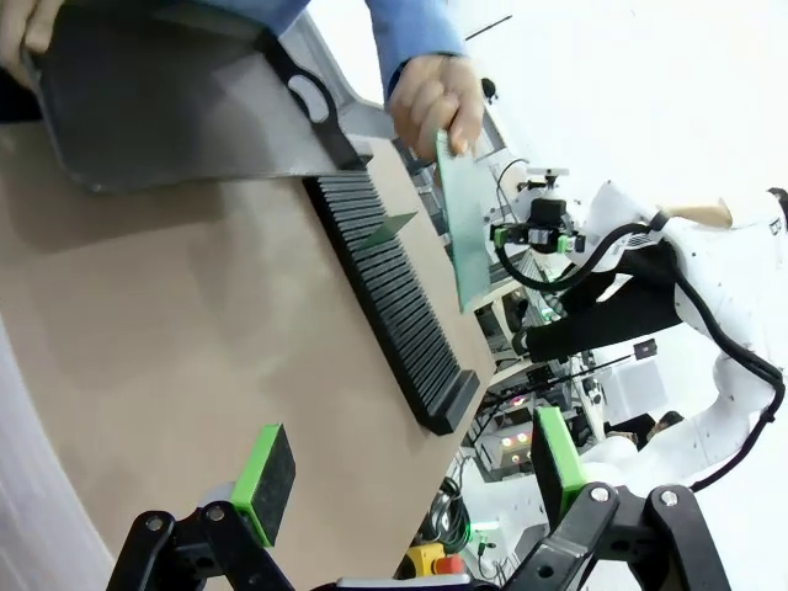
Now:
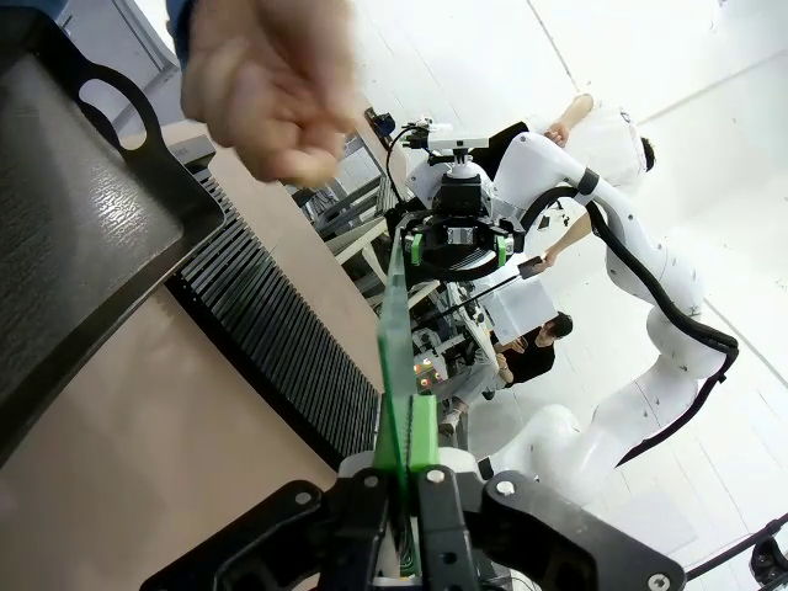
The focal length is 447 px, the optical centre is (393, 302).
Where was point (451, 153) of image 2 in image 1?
[543, 180]
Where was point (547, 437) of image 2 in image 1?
[605, 456]
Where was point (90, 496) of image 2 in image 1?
[231, 291]
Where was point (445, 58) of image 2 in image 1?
[600, 145]
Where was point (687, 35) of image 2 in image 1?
out of view
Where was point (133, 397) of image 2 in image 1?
[279, 263]
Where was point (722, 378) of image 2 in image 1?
[771, 419]
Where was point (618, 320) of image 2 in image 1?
hidden
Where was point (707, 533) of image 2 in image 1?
out of view
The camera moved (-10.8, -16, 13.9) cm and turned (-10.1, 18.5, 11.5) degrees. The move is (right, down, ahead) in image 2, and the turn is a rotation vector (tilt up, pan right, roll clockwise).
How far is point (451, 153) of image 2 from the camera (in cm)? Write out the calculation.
Match in image 1: (543, 180)
Lens distortion: too large to triangulate
Depth ≈ 54.5 cm
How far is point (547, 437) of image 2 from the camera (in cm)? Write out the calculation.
Match in image 1: (605, 456)
Lens distortion: too large to triangulate
Depth ≈ 77.9 cm
